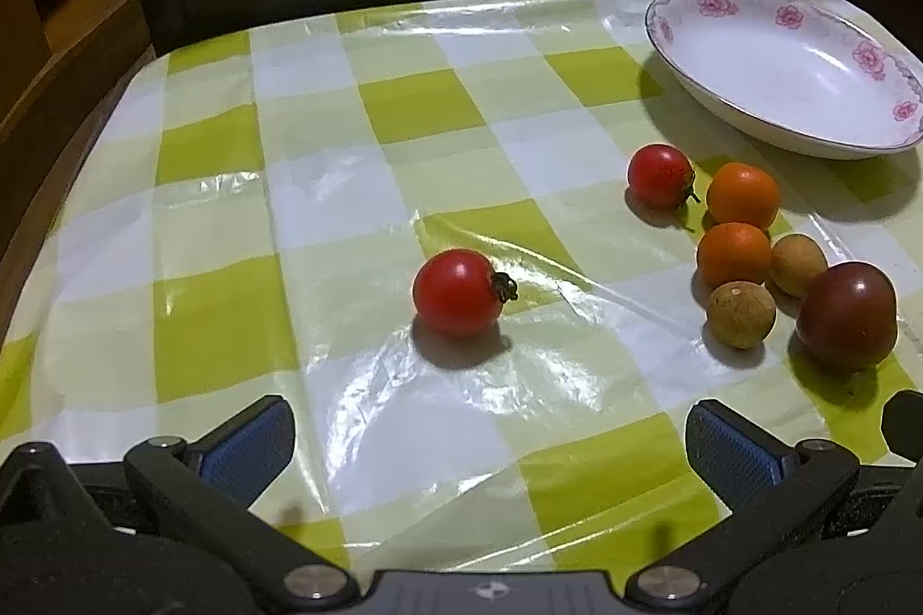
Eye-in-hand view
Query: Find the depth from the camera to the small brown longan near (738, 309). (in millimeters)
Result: I'd estimate 201 millimeters.
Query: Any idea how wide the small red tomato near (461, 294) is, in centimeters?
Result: About 3.0 centimeters across.
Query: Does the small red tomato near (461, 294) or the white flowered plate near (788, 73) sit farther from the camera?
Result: Looks like the white flowered plate.
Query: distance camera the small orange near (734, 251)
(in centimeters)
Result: I'd estimate 21.5 centimeters.
